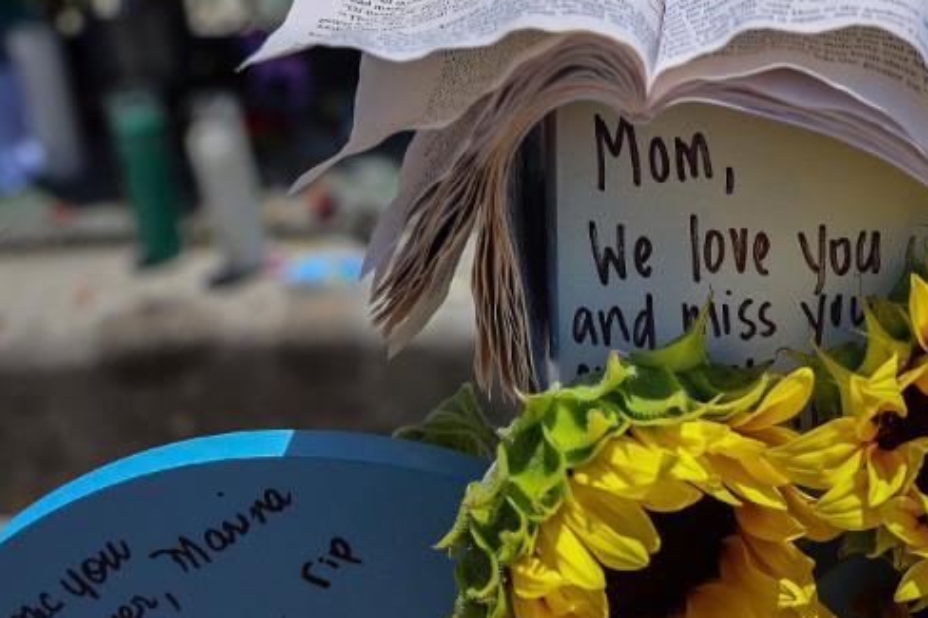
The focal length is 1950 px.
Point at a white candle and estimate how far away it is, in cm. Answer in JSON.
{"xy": [227, 181], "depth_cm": 178.1}
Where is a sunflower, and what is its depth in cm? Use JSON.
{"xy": [638, 552], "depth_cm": 61.3}
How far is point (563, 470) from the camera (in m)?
0.617
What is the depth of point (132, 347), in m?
1.749
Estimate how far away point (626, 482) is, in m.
0.612
